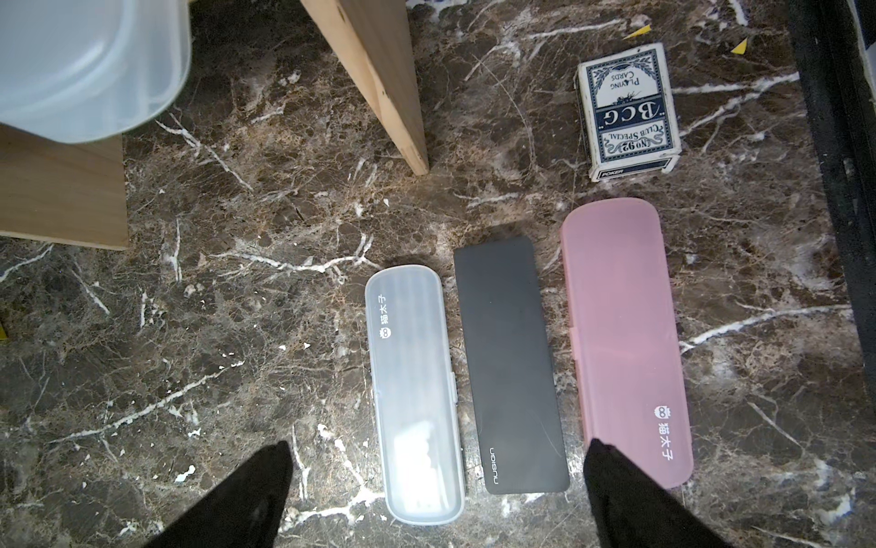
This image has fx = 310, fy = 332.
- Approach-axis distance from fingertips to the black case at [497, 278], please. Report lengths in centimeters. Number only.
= 18.0
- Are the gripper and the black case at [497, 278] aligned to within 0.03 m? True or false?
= False
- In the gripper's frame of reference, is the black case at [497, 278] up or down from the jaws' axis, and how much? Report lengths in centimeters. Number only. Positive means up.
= -3.1
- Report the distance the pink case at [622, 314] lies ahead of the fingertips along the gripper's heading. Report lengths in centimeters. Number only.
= 15.5
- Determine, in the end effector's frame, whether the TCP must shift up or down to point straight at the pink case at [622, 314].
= down
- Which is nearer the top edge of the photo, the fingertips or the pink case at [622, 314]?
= The pink case at [622, 314]
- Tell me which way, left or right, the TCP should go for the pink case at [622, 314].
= right
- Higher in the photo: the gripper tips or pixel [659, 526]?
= The gripper tips
